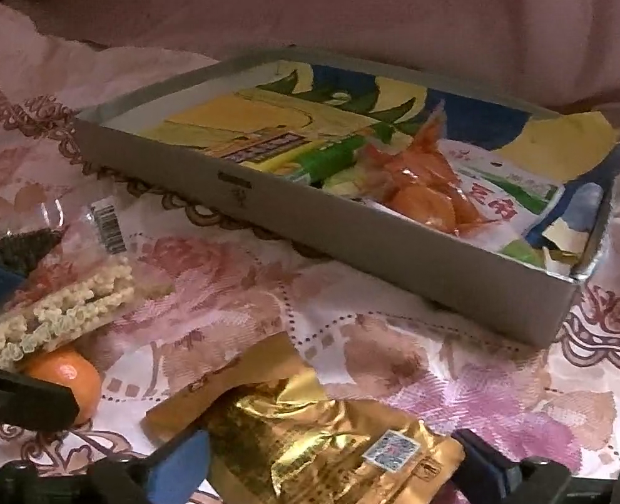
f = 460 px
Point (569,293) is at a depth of 152 millimetres.
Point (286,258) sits 229 millimetres from the camera.
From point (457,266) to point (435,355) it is 37 millimetres.
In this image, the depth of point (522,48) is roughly 399 millimetres.
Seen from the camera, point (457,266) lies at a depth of 178 millimetres.
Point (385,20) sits 501 millimetres from the camera.
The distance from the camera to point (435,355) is 164 millimetres.
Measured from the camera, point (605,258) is 211 millimetres away.
